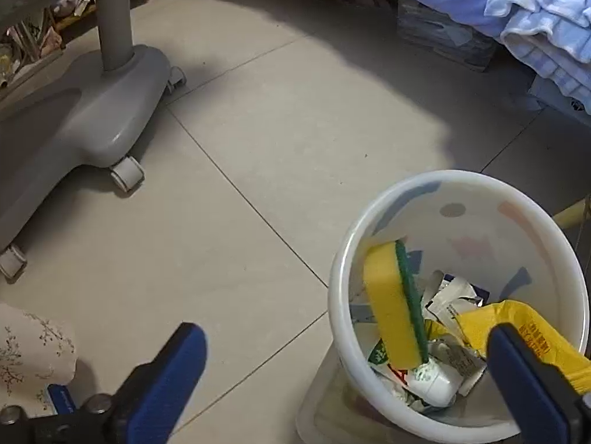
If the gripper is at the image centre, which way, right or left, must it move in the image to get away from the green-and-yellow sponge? left
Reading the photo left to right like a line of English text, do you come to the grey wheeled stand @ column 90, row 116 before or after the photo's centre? before
